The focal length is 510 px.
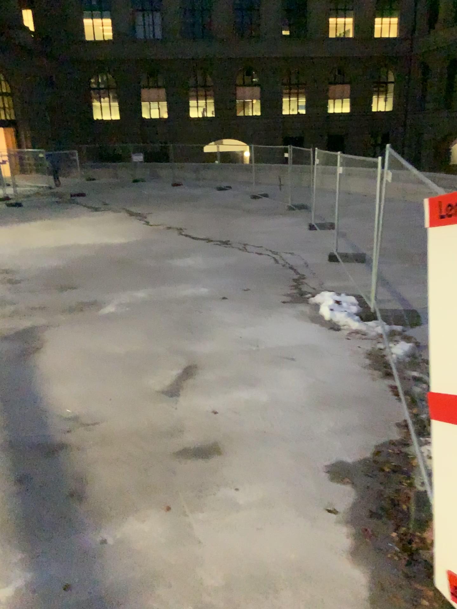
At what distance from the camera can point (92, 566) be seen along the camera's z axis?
2.97m

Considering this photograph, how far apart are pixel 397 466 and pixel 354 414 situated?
0.71m

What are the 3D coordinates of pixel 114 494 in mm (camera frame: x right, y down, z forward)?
(-789, 1374, 3535)

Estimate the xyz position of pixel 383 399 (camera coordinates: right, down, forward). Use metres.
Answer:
(1.42, 0.93, 4.61)

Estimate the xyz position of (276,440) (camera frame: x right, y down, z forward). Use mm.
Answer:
(392, 1149, 4094)

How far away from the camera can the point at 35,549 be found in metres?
3.10

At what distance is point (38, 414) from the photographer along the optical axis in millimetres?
4516

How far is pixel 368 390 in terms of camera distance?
477cm

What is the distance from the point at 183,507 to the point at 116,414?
132 cm

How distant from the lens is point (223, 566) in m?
2.96

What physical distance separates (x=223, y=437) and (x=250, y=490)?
641 millimetres

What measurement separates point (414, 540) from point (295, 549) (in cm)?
72

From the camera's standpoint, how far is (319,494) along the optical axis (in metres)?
3.49

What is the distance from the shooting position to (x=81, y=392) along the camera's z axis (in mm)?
4879

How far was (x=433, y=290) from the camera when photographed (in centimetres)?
264

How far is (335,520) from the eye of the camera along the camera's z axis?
128 inches
